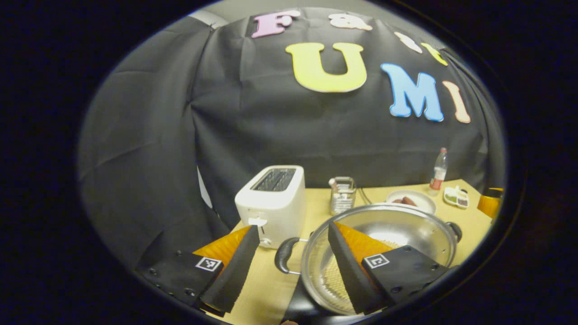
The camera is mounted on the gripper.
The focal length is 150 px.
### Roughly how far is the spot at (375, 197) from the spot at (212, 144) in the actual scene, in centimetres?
75

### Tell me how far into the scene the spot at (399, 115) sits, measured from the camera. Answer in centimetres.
46

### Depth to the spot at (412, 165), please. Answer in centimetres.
50

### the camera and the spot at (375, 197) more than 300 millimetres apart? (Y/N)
Y

